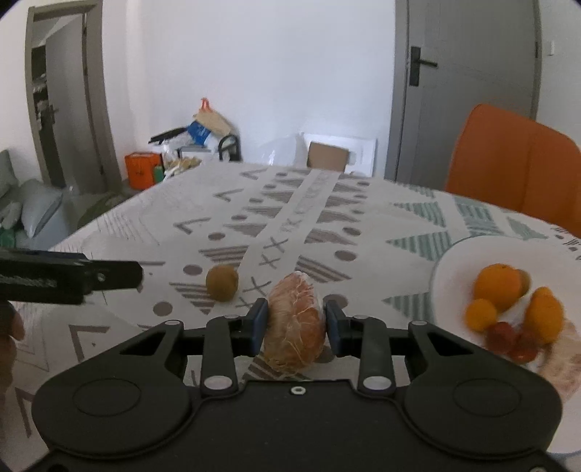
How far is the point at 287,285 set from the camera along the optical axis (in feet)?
0.457

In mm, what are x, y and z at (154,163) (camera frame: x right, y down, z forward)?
(-1221, -655, 2002)

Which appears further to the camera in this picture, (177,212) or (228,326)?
(177,212)

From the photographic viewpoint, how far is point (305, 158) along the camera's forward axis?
160.2 centimetres

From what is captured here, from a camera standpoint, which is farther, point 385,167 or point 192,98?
point 192,98

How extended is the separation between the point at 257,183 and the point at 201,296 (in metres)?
0.226

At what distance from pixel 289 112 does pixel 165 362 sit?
67.32 inches

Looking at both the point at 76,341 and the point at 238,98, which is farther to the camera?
the point at 238,98

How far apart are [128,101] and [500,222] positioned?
2779mm

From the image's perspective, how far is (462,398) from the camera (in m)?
0.045

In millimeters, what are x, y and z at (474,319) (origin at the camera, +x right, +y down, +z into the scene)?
(123, 55, 155)

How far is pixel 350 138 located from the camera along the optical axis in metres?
1.490

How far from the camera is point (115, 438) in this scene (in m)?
0.032

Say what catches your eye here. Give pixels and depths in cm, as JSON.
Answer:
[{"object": "pomelo", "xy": [295, 322], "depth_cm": 11.8}]

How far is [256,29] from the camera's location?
51.57 inches

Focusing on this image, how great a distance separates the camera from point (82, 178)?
7.134 ft

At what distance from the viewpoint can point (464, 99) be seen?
3.672ft

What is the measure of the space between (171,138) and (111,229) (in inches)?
68.01
